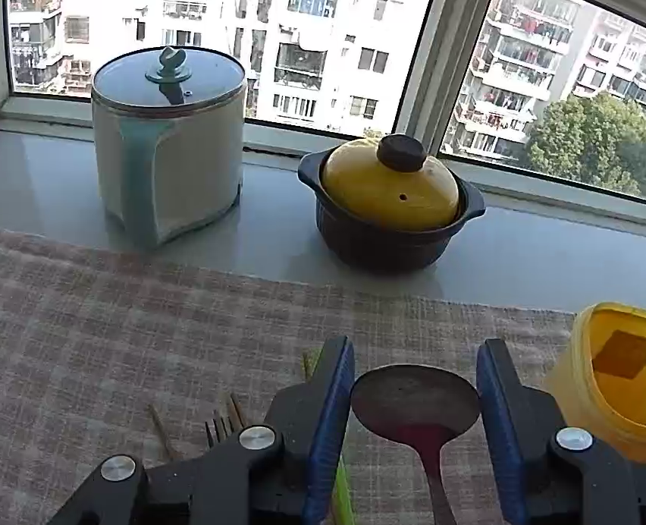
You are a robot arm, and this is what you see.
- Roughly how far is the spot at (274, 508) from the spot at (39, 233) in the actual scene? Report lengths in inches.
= 19.8
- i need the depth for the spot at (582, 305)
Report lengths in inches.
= 19.7
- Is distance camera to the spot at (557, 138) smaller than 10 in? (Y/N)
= N
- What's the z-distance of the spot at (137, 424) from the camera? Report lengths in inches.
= 13.1
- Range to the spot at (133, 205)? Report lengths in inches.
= 15.5
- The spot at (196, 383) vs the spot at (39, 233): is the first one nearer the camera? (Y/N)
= Y
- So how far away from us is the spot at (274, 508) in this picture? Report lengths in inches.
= 2.8
